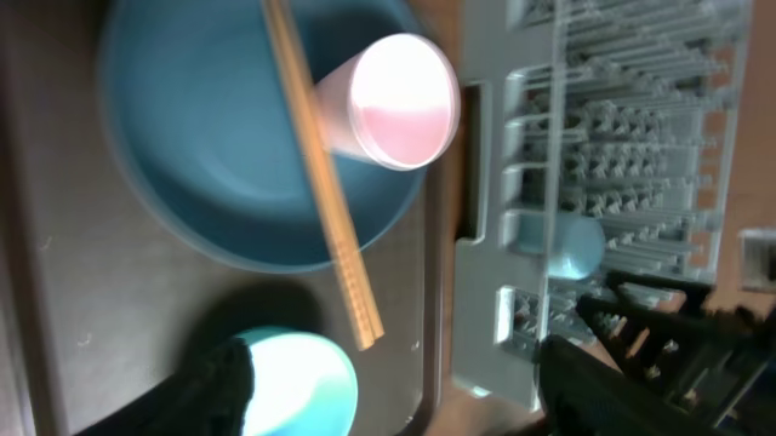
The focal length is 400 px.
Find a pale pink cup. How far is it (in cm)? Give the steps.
Location: (389, 101)
Opposite edges: (324, 127), (458, 84)
Span in pixels = √((458 - 324)² + (127 - 84)²) = 141 px
Real span ≈ 9.0 cm
Distance = focal length · real span / span in pixels = 400 · 9.0 / 141 = 25.5 cm
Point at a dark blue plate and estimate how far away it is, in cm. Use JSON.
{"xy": [198, 119], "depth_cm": 24.3}
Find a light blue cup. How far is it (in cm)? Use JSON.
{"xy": [306, 385], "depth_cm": 30.7}
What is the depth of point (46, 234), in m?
0.209
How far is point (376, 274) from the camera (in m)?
0.344
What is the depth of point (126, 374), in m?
0.239
